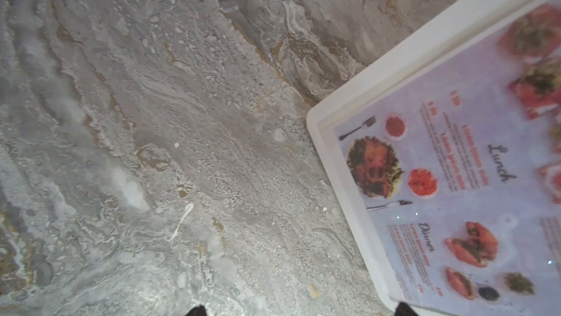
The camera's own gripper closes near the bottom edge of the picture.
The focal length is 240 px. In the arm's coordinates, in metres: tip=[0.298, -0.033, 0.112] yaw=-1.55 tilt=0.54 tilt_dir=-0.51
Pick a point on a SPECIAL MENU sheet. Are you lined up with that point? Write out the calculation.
SPECIAL MENU sheet: pixel (479, 183)
Spot straight below the gripper: (263, 246)
Gap right in the picture ≈ 0.099 m
Gap up in the picture ≈ 0.049 m
Picture right, in the arm's axes = (cos(yaw), sin(yaw)) = (cos(-1.55), sin(-1.55)) = (0.021, -1.000)
Picture up, in the arm's axes = (-sin(yaw), cos(yaw)) = (1.000, 0.021)
Move = gap right × picture right + gap up × picture up = 0.099 × (0.021, -1.000) + 0.049 × (1.000, 0.021) = (0.051, -0.098) m
Goal = tip + move = (0.298, -0.033) + (0.051, -0.098) = (0.349, -0.131) m
Distance to move = √(0.051² + (-0.098)²) = 0.110 m
Lined up (within 0.02 m)? 0.110 ≥ 0.02, so no
